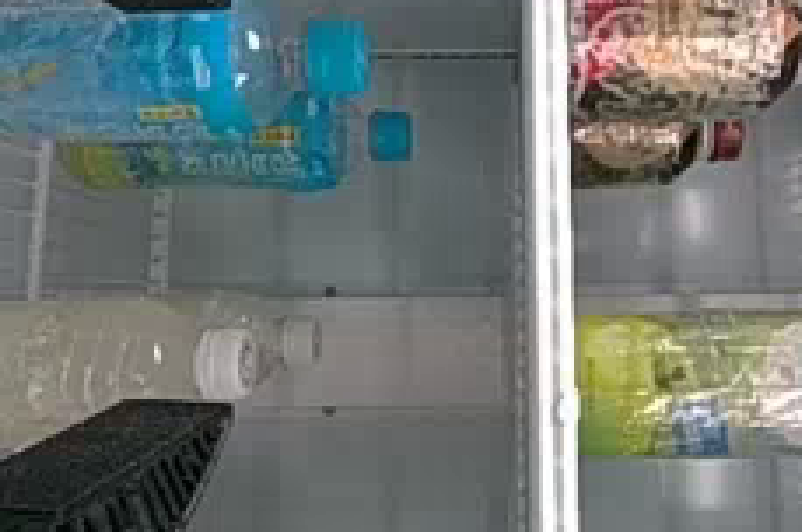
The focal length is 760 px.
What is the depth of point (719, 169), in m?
0.627
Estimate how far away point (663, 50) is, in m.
0.293
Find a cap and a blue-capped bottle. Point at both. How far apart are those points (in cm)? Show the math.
Cap: pixel (337, 43), depth ≈ 30.2 cm
Blue-capped bottle: pixel (19, 61), depth ≈ 28.8 cm
Gap across the image ≈ 12.0 cm
Depth gap = 30.2 - 28.8 = 1.4 cm
Total distance = sqrt(gap across the image^2 + depth gap^2) = sqrt(12.0^2 + 1.4^2) = 12.1 cm
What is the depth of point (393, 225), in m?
0.621
